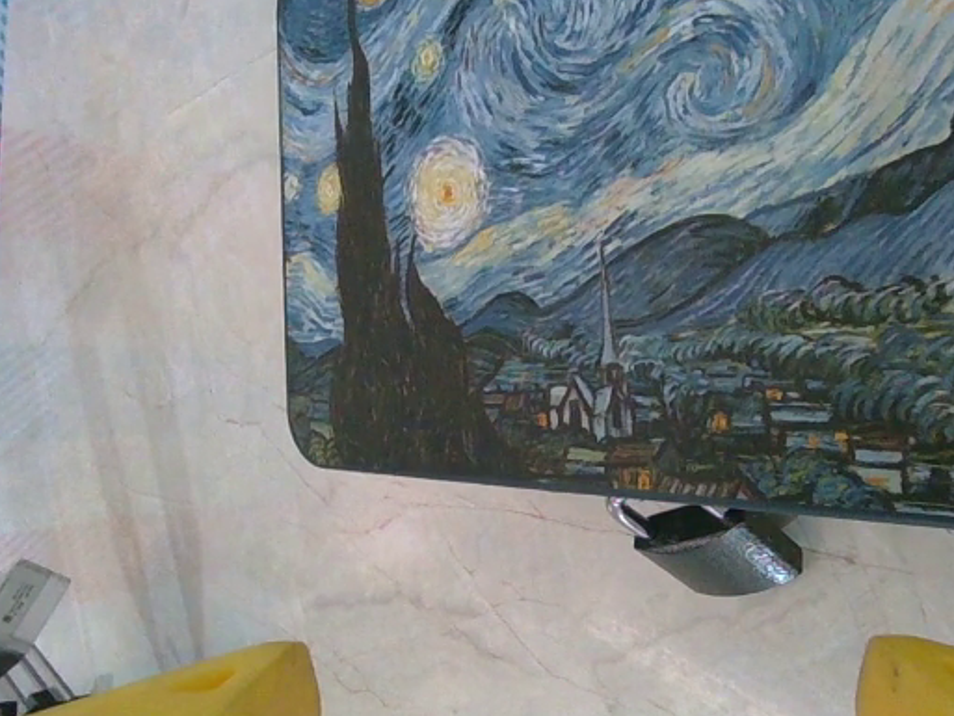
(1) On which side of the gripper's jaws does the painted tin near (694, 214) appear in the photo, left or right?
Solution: right
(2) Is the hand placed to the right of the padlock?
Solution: No
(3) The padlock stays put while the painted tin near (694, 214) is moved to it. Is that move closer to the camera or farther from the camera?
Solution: farther
